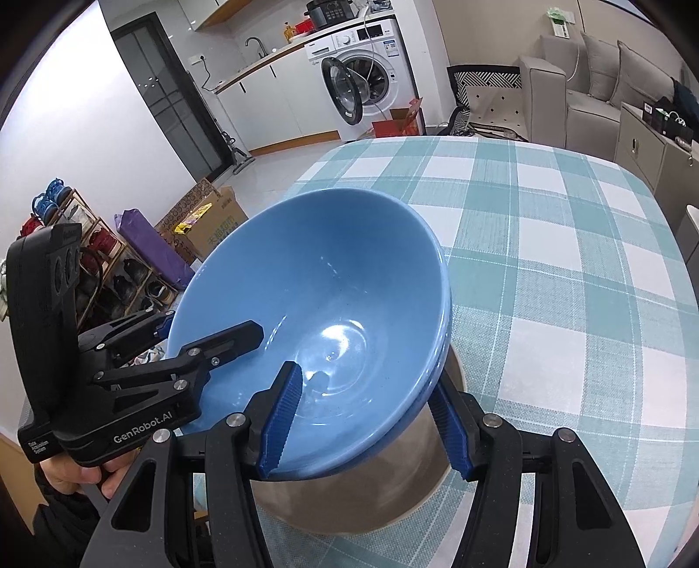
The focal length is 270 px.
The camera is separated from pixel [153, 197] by 117 centimeters.
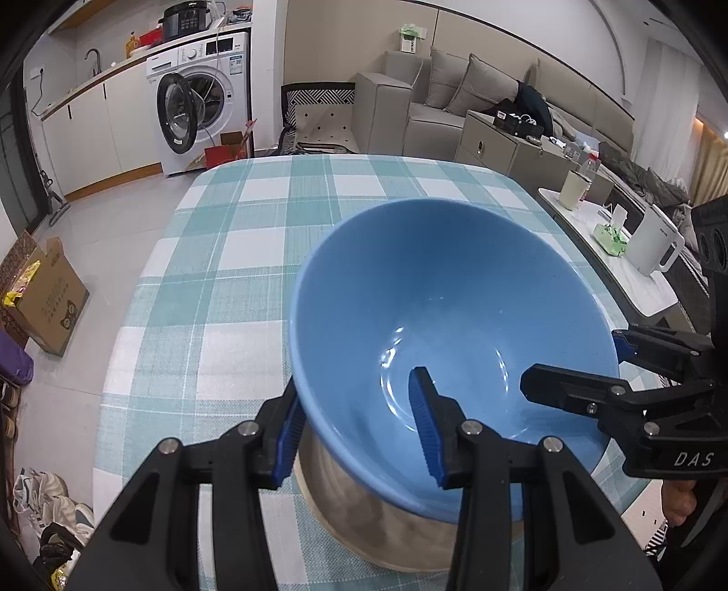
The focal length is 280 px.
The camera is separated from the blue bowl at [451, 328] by 18 centimeters.
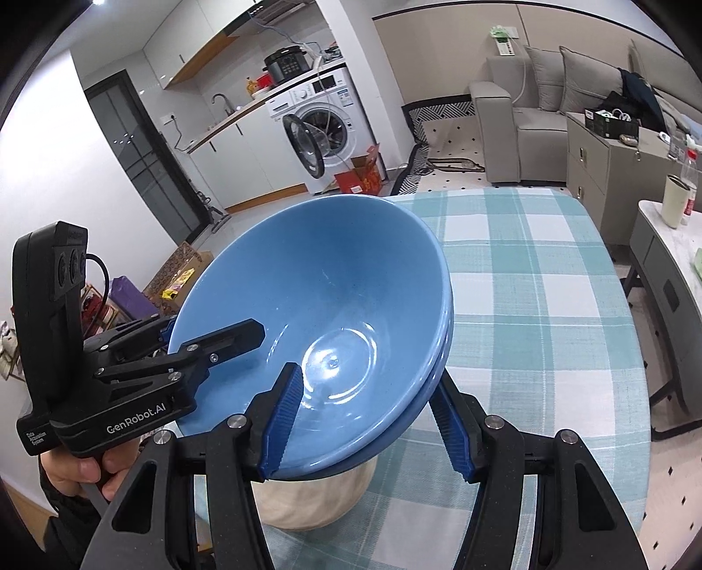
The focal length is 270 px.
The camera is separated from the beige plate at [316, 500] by 22 centimeters.
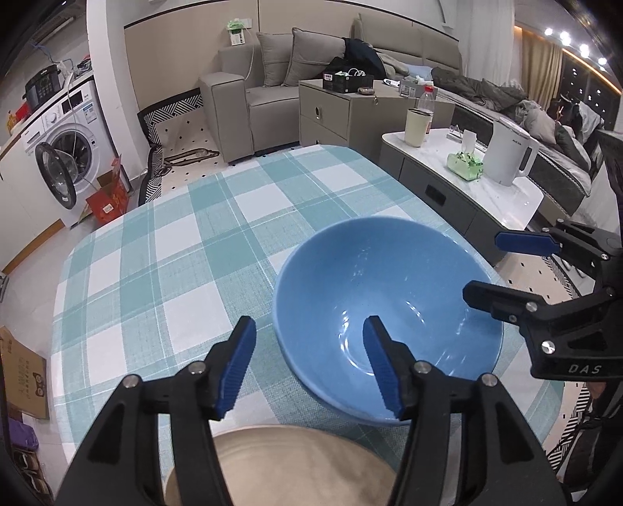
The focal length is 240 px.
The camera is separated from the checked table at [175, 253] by 31 centimeters.
